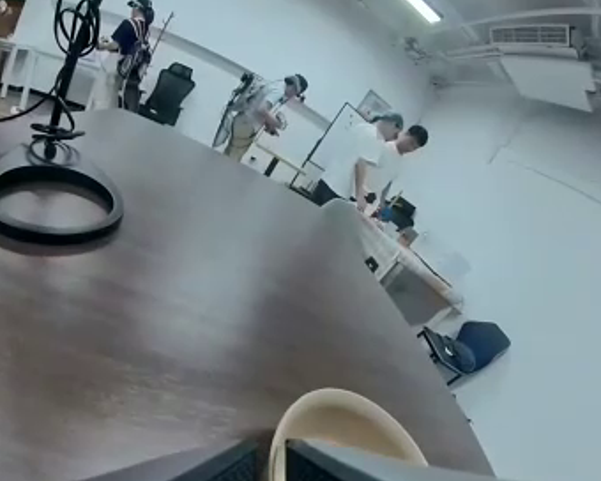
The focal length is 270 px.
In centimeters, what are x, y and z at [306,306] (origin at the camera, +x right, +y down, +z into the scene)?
(0.7, 7.1, 28.3)

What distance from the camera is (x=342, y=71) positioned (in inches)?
135.64

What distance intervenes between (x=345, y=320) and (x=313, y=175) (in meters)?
3.470

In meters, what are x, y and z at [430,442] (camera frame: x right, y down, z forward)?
(0.134, 0.187, 0.199)

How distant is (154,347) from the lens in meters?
0.132

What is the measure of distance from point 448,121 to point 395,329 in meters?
3.888

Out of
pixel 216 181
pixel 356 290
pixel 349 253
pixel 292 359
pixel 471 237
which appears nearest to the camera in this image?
pixel 292 359

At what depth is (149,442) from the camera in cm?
8.4

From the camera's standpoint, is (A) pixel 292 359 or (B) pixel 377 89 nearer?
(A) pixel 292 359

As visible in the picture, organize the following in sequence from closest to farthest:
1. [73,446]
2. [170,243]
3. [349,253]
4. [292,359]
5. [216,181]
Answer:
[73,446] < [292,359] < [170,243] < [216,181] < [349,253]

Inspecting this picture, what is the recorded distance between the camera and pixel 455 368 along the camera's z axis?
5.248ft

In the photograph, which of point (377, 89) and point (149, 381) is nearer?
point (149, 381)

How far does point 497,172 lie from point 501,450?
242.6 centimetres

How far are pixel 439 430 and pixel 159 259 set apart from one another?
0.331 metres

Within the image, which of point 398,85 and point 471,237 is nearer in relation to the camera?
point 471,237

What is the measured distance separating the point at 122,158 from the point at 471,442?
60.9 centimetres

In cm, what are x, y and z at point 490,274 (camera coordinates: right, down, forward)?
(159.9, 21.3, 203.0)

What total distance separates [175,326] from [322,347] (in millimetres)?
137

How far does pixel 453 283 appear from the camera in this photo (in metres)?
2.063

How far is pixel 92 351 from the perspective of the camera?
0.106 metres

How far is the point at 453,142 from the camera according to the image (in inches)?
123.22

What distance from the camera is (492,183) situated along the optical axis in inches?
95.93

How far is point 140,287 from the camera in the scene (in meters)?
0.166
